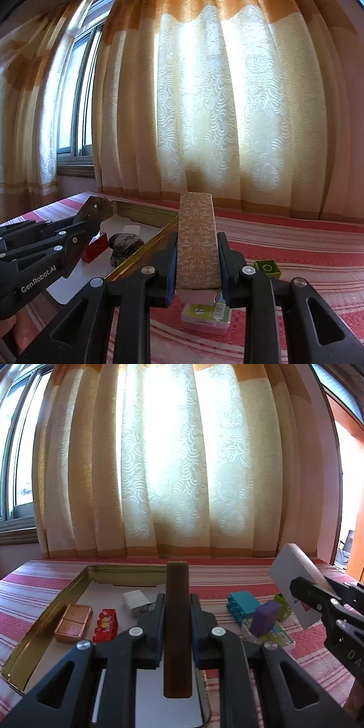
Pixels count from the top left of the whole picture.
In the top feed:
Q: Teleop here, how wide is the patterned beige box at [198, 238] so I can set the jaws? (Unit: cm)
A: 2.4 centimeters or so.
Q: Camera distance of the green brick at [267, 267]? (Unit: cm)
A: The depth is 20.6 centimeters.
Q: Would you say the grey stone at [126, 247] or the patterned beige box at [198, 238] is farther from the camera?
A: The grey stone sits farther back.
